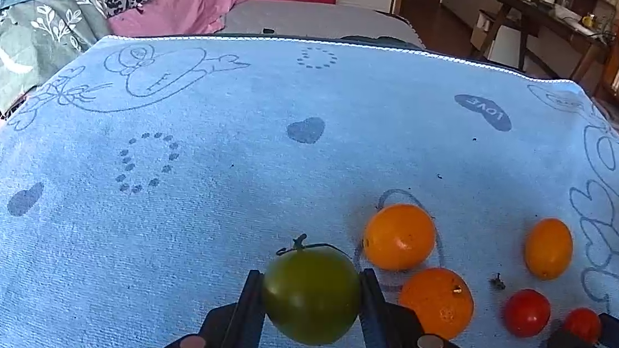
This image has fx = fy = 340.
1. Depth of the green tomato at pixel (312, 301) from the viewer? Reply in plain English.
Its depth is about 4.0 in.
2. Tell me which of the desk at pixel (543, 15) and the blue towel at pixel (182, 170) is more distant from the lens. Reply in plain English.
The more distant is the desk.
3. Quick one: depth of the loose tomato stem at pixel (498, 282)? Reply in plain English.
About 7.3 in.
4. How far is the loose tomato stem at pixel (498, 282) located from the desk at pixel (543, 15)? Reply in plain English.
About 79.4 in.
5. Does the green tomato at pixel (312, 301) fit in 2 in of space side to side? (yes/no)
yes
